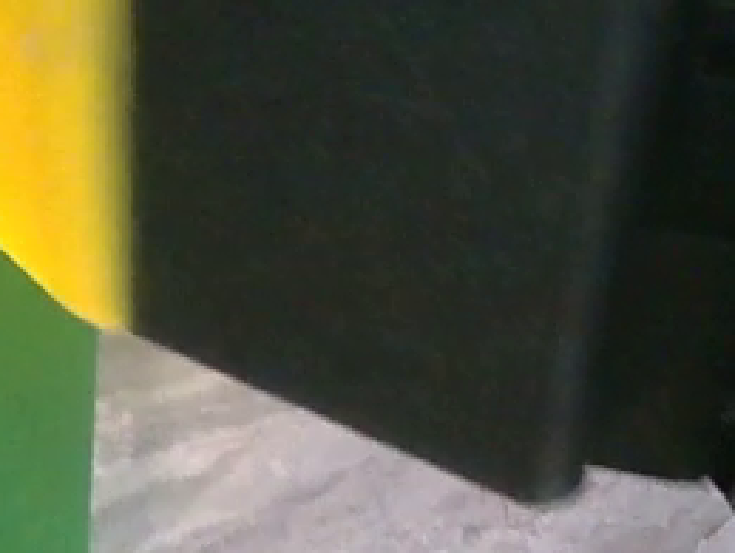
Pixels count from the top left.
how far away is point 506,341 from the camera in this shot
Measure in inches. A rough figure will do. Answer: around 3 in
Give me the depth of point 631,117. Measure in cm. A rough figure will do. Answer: around 7 cm
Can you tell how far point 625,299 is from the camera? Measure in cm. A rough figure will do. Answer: around 8 cm
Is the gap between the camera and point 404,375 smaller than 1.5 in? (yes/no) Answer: no
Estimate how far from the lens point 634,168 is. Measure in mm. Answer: around 74 mm
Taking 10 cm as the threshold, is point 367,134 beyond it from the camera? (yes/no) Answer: no
